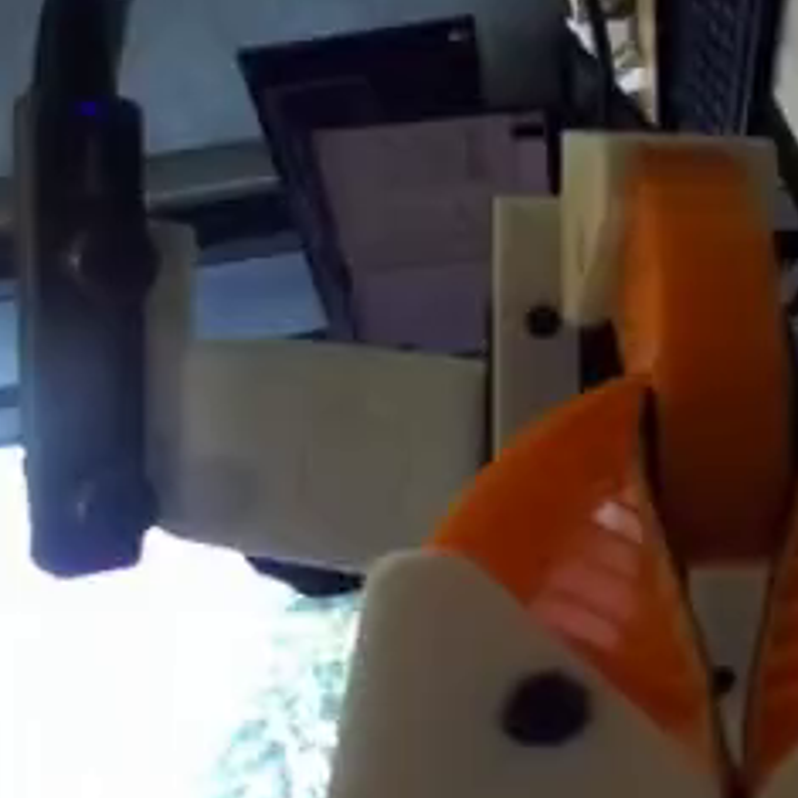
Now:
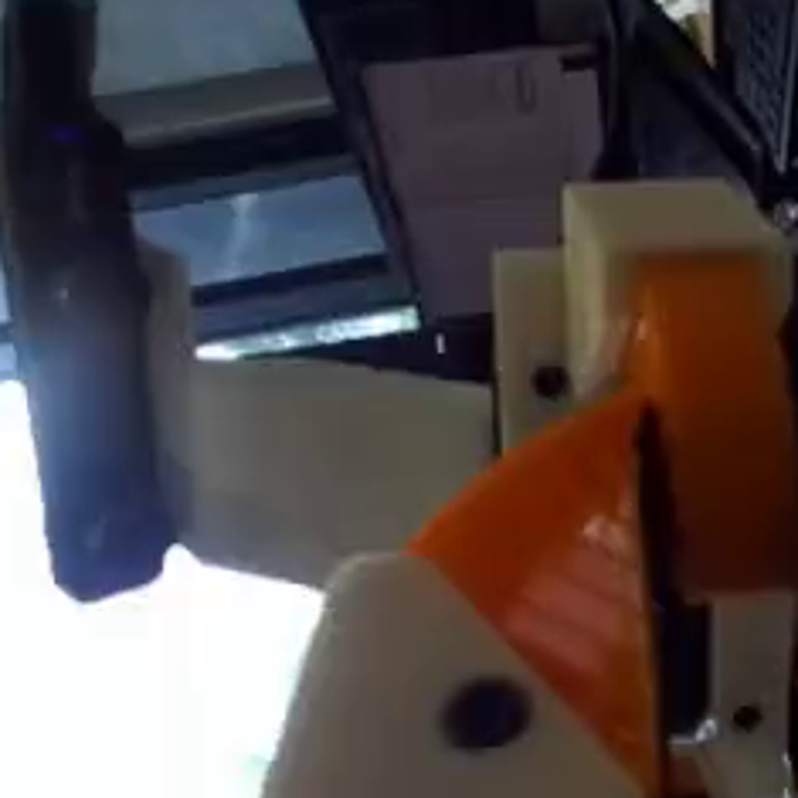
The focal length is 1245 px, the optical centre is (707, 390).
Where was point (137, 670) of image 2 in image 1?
[55, 761]
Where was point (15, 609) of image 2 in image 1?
out of view
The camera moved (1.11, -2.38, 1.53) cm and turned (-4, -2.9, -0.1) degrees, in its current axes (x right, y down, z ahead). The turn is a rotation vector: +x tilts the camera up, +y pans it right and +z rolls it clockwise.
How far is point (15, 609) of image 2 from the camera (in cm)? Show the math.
Match in image 1: out of view, so can't triangulate
Depth ≈ 334.3 cm
